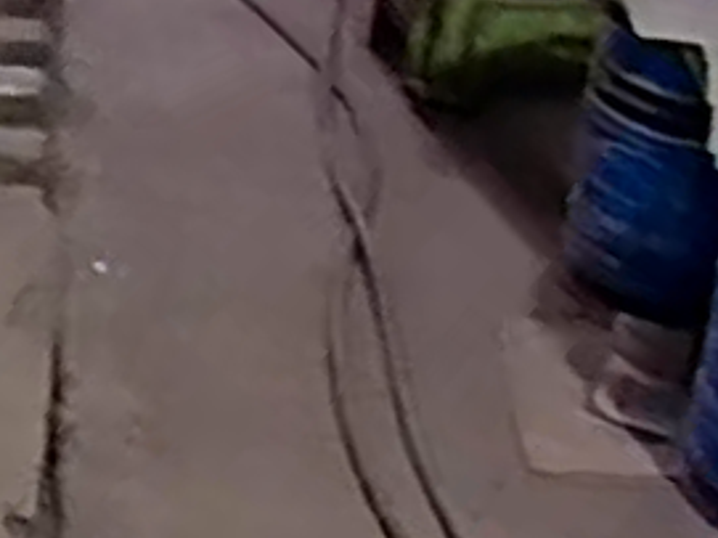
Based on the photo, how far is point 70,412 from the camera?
1.62m

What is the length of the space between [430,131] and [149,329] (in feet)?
2.60

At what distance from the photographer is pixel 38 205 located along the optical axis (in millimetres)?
2169

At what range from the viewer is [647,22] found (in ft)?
5.62

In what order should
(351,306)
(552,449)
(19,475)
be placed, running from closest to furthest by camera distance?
(19,475)
(552,449)
(351,306)

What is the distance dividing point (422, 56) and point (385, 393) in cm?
103.2

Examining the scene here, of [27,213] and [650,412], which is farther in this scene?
[27,213]

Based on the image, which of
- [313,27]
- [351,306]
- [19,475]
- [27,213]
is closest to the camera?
[19,475]

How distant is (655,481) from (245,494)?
0.44 meters

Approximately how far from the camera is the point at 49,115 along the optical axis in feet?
7.95

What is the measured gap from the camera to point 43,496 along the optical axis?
4.878 ft

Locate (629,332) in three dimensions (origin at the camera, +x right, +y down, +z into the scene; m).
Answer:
(0.331, 0.078, 1.854)

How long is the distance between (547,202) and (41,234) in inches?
30.39

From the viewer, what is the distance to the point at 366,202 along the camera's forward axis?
2.16 meters

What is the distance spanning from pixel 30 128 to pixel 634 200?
3.342 feet

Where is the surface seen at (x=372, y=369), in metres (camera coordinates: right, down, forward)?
(0.015, 0.114, 1.734)

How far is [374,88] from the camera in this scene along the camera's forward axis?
8.159 ft

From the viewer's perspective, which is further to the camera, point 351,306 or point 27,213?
point 27,213

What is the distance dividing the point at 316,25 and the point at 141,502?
1.57m

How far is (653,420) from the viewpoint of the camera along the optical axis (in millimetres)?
1706

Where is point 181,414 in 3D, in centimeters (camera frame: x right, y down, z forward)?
(-18.4, 15.1, 159.7)

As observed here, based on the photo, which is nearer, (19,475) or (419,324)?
(19,475)

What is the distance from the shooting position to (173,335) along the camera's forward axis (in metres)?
1.73
